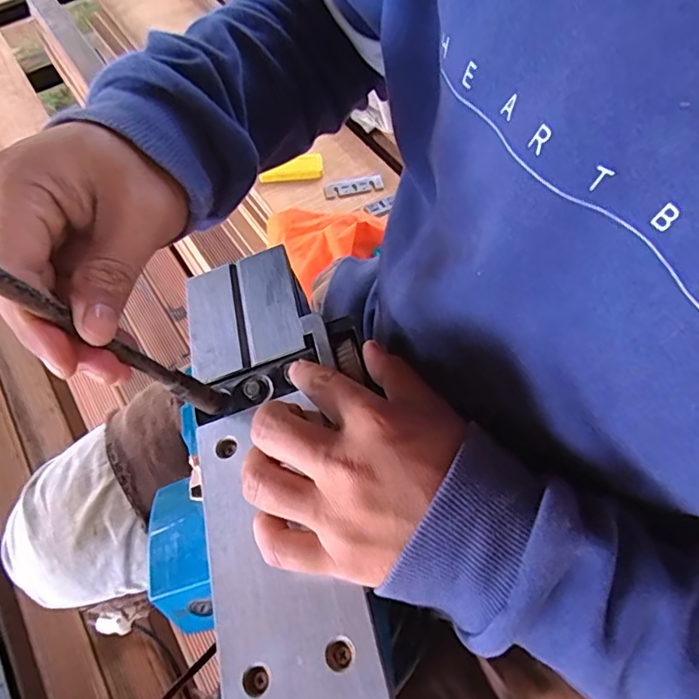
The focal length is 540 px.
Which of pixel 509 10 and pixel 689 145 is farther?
pixel 509 10

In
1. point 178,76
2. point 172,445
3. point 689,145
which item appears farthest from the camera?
point 172,445

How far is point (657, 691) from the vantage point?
21.9cm

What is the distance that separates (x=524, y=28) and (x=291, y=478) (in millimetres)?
209

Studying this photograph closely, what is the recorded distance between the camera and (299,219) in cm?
72.3

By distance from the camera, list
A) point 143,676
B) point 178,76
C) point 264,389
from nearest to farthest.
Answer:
point 178,76, point 264,389, point 143,676

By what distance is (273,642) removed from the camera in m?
0.24

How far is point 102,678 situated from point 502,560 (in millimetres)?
730

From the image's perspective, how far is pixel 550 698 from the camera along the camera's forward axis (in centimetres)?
31.3

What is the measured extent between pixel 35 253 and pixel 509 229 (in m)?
0.19

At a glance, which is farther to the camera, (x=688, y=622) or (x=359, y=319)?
(x=359, y=319)

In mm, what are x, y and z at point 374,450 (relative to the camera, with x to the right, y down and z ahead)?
(11, 43, 230)

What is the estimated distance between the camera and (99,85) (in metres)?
0.26

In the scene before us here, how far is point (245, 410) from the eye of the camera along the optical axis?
309mm

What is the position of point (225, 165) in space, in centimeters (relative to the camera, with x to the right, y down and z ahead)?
(-6.2, -9.2, 26.9)

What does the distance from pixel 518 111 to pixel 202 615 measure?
0.968 ft

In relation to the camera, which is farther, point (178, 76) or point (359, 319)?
point (359, 319)

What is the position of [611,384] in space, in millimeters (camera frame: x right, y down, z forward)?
(111, 15, 227)

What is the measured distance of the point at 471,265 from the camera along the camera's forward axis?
257 mm

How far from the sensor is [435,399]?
0.27 metres

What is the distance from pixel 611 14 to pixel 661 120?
4.2cm

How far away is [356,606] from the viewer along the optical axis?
9.58 inches

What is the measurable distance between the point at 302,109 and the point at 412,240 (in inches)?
4.29
